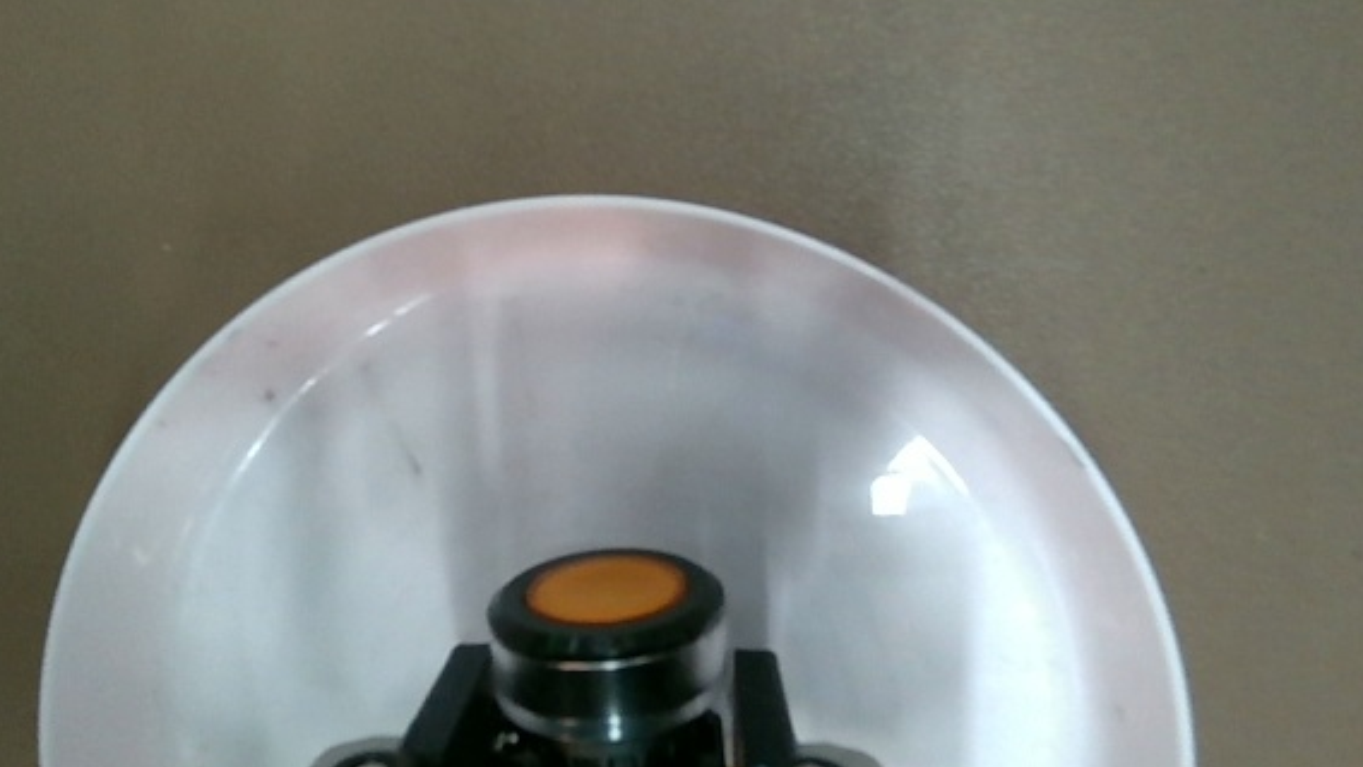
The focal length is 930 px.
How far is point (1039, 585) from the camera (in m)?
0.148
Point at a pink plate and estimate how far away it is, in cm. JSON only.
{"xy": [631, 364], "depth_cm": 15.2}
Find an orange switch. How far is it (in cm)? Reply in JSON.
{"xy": [611, 616], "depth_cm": 12.8}
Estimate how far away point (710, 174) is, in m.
0.154
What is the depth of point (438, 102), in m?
0.156
